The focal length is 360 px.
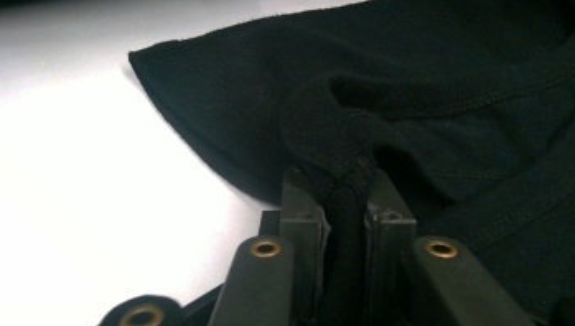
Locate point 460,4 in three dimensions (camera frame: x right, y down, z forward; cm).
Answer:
(8.5, -7.8, 17.3)

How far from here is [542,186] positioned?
9.4 centimetres

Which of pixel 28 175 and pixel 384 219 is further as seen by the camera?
pixel 28 175

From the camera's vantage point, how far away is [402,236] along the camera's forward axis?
0.073 meters

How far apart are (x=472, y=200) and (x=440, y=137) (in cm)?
2.5

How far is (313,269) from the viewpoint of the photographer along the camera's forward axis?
7.4cm

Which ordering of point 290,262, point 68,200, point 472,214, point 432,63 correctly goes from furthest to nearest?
point 432,63 > point 68,200 > point 472,214 > point 290,262

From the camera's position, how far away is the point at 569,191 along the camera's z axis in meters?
0.094

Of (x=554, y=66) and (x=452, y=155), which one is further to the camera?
(x=554, y=66)

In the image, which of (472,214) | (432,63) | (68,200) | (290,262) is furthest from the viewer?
(432,63)

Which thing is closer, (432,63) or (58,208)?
(58,208)

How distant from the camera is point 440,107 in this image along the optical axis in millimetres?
118

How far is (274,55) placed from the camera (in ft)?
0.429

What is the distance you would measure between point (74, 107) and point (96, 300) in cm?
6.8

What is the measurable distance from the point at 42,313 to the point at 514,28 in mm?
212

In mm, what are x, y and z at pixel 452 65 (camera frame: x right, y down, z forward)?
(66, -39, 141)

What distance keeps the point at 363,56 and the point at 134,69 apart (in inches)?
3.30

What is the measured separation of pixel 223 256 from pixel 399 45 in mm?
110

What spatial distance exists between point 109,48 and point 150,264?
0.297 ft

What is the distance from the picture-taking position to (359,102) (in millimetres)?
115

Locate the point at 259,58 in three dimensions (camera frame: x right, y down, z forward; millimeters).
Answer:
(-10, -37, 127)

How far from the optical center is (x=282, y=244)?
7.0 centimetres

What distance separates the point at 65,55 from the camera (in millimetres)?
139
